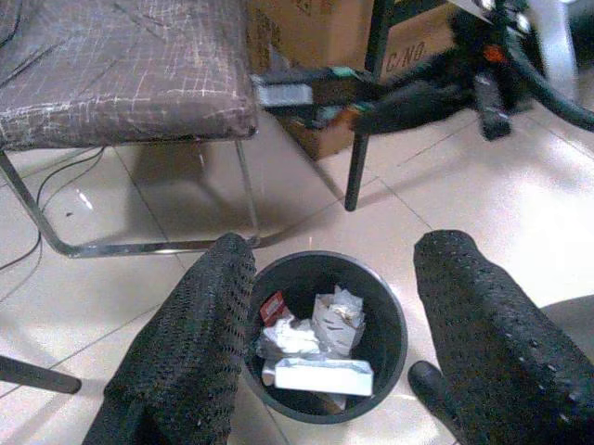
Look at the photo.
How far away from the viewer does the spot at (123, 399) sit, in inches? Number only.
2.2
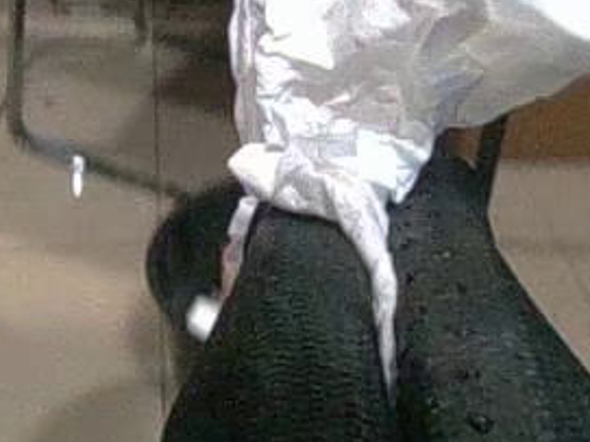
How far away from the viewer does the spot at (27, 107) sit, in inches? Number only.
53.0
